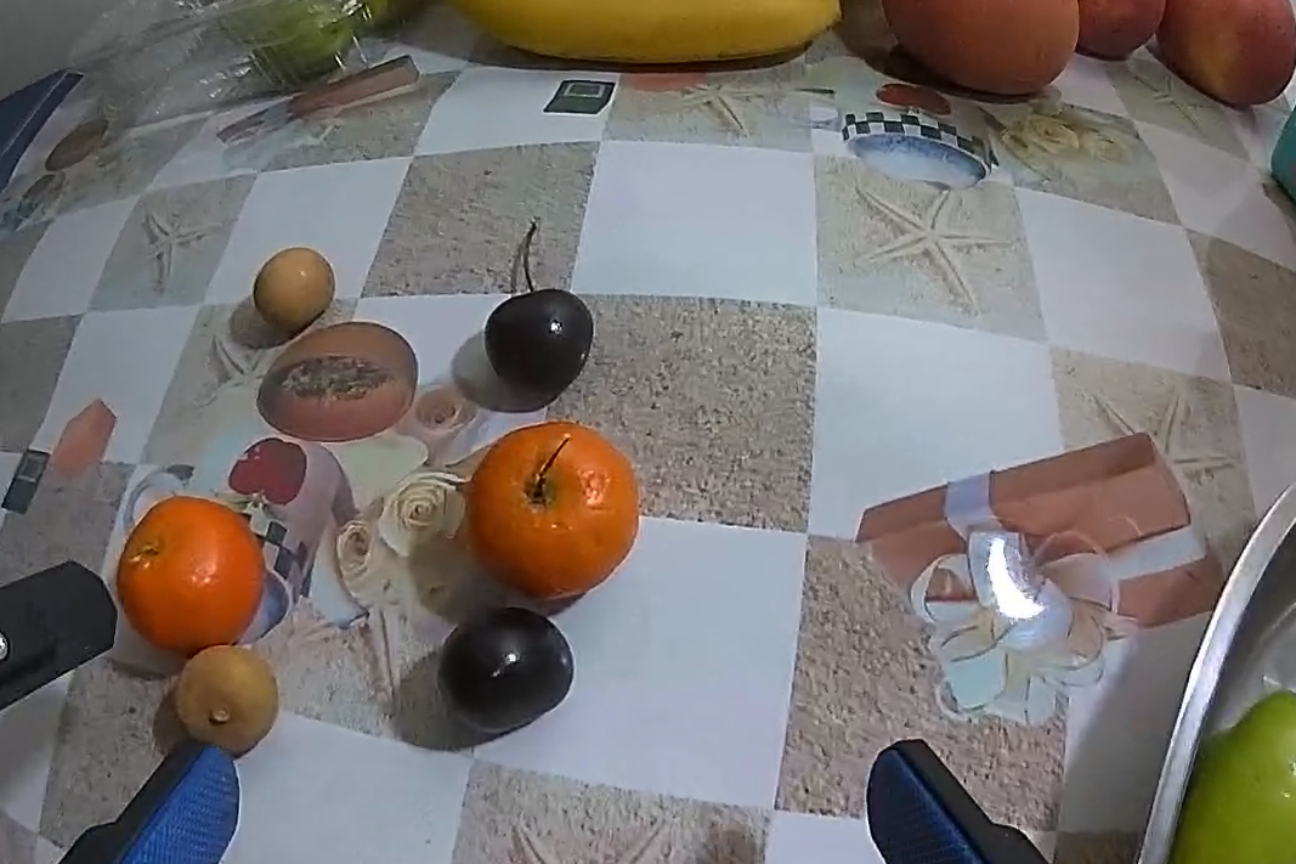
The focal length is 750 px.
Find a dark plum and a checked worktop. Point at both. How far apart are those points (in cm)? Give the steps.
Dark plum: pixel (507, 670), depth ≈ 14.3 cm
Checked worktop: pixel (674, 208), depth ≈ 20.0 cm
Difference in the image plane ≈ 12.9 cm
Depth difference = 20.0 - 14.3 = 5.7 cm
Total distance = sqrt(difference in the image plane^2 + depth difference^2) = sqrt(12.9^2 + 5.7^2) = 14.1 cm
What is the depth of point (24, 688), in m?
0.10
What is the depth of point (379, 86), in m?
0.26
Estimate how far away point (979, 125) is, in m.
0.19
